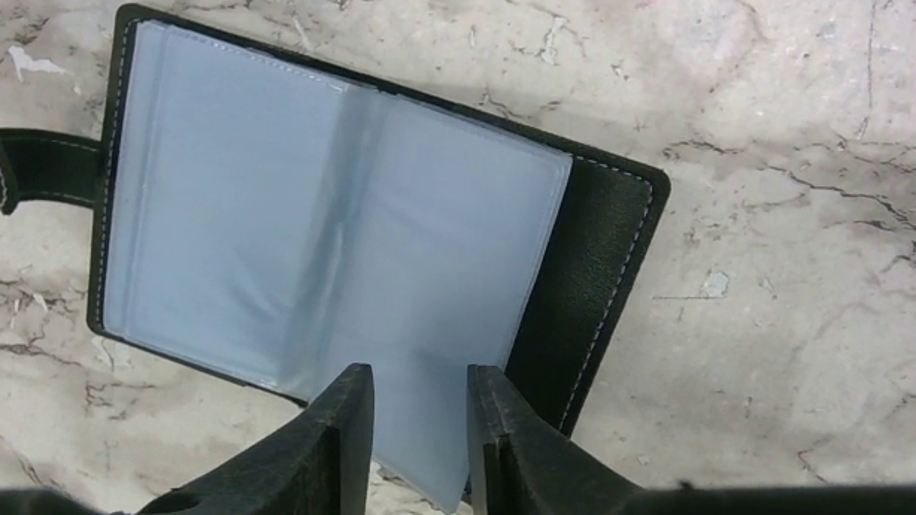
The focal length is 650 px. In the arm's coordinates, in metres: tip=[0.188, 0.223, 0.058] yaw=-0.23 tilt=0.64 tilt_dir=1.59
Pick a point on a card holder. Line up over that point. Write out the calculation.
Card holder: at (342, 223)
Where the gripper would land: (442, 342)
Gap right in the image ≈ -0.031 m
Gap up in the image ≈ 0.030 m
Image right, in the arm's axes = (cos(yaw), sin(yaw)) = (cos(-0.23), sin(-0.23)) = (0.974, -0.228)
Image up, in the arm's axes = (-sin(yaw), cos(yaw)) = (0.228, 0.974)
Move = gap right · image right + gap up · image up = -0.031 · (0.974, -0.228) + 0.030 · (0.228, 0.974) = (-0.023, 0.036) m
Target = tip + move = (0.188, 0.223) + (-0.023, 0.036) = (0.165, 0.259) m
Length of the move = √((-0.023)² + 0.036²) = 0.043 m
Lined up to begin with (within 0.02 m)? 0.043 ≥ 0.02, so no
